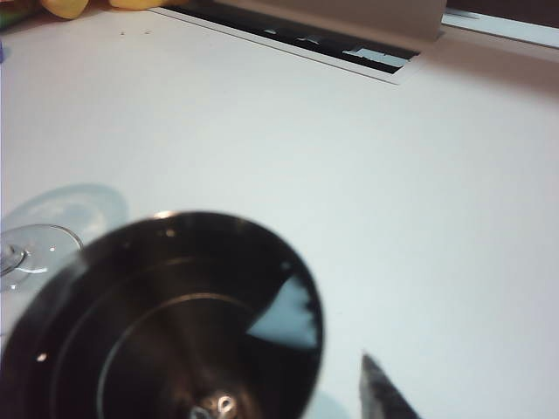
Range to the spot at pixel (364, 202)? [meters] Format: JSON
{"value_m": 0.248}
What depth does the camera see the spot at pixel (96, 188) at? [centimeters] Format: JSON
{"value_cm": 26.9}
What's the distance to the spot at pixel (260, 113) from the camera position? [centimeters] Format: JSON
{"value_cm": 33.2}
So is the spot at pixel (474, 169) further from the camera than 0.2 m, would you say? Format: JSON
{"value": true}
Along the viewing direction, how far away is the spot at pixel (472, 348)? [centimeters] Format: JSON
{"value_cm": 17.7}
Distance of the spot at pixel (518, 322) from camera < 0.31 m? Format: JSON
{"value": true}
